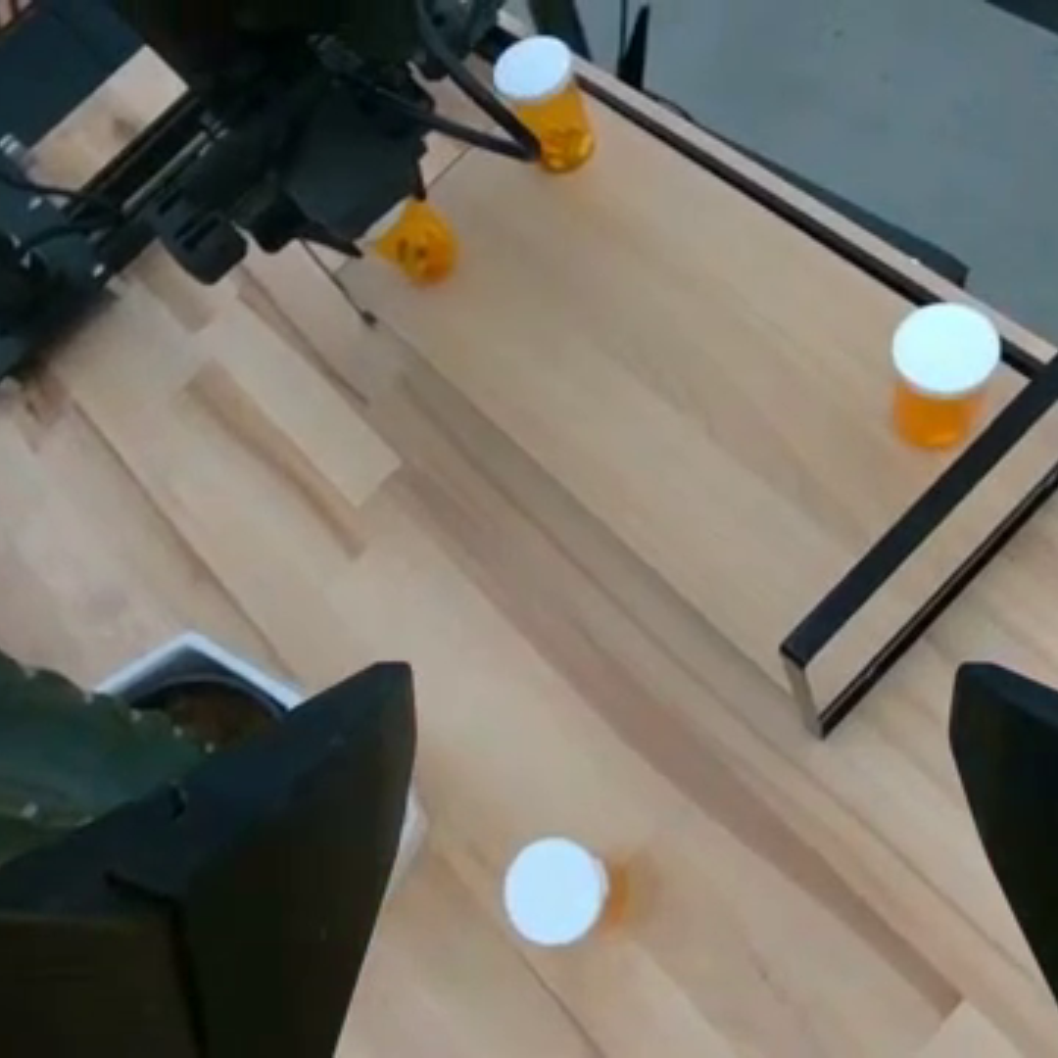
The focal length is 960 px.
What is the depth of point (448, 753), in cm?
52.5
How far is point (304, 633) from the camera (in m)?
0.574
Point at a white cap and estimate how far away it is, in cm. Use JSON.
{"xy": [947, 348], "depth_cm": 41.4}
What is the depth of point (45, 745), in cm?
29.1
